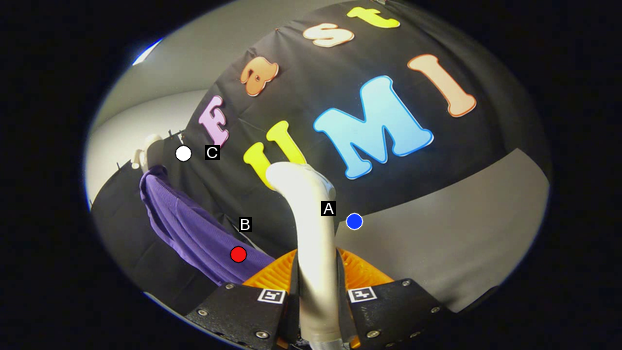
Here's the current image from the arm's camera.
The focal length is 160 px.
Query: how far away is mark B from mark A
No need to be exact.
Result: About 28 cm.
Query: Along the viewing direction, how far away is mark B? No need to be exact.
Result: About 25 cm.
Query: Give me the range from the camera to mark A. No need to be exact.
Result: About 38 cm.
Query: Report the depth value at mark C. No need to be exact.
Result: About 91 cm.
